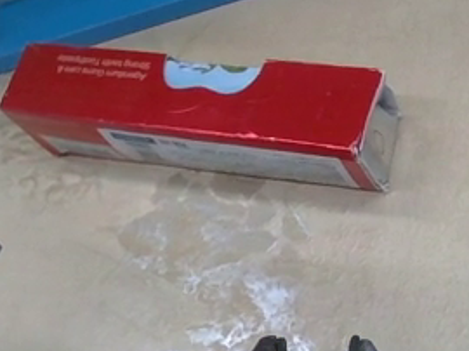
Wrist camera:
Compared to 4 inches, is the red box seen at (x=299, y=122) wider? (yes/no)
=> No.
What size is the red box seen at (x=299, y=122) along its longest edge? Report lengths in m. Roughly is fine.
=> around 0.19 meters
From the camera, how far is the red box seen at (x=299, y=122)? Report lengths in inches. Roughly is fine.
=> That's 11 inches.
